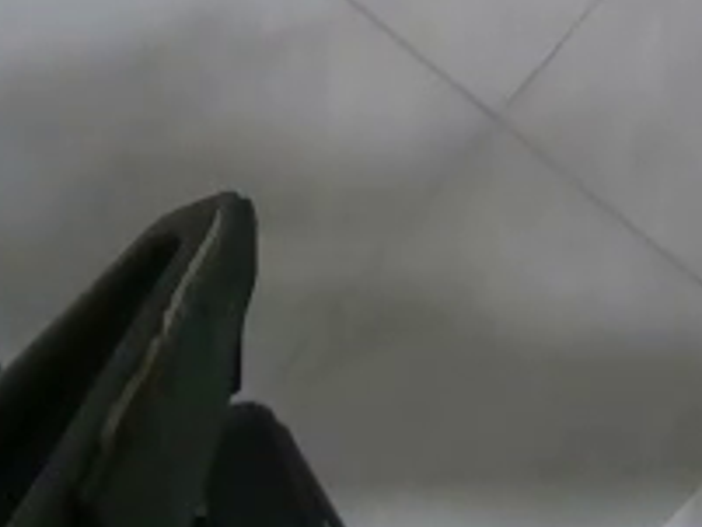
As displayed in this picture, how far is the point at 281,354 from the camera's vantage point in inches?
29.00

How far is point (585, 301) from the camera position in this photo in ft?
2.488

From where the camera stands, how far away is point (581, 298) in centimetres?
75.8

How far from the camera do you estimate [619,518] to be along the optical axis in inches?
35.25

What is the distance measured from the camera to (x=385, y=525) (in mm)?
836

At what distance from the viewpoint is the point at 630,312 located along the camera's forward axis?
77.2 centimetres
